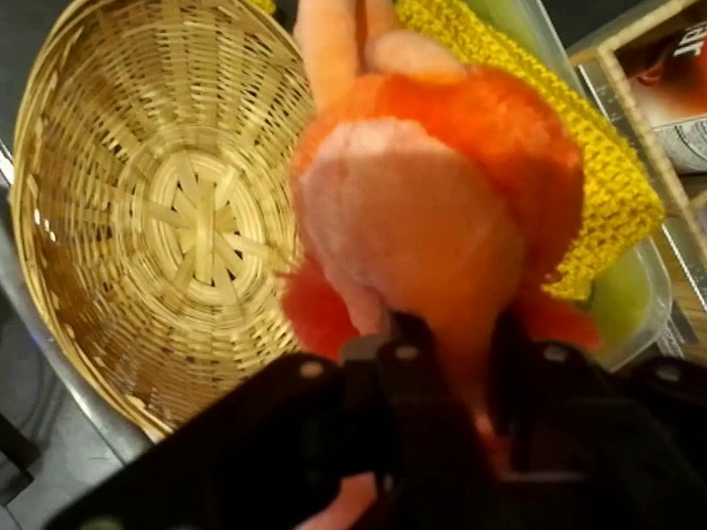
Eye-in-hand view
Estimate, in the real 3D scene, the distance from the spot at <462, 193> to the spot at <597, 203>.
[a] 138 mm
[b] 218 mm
[b]
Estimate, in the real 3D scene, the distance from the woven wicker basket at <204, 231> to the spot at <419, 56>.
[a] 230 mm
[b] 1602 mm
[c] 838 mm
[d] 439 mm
[a]
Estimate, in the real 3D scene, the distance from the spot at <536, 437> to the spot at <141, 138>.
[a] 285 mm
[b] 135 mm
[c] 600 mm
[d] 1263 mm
[a]
